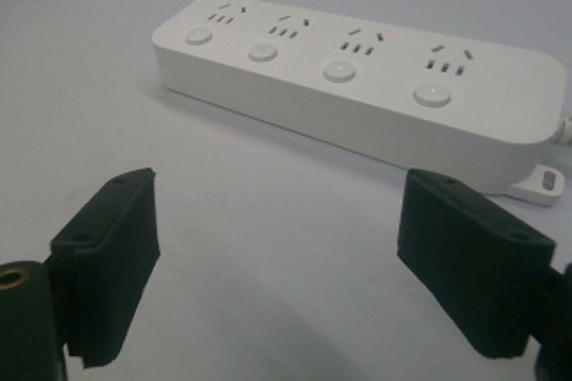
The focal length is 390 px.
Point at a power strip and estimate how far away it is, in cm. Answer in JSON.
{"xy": [438, 103], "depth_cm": 15.6}
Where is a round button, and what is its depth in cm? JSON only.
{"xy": [339, 69], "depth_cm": 17.9}
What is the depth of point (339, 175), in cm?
18.1
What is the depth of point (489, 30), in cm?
24.5
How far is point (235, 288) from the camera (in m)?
0.149
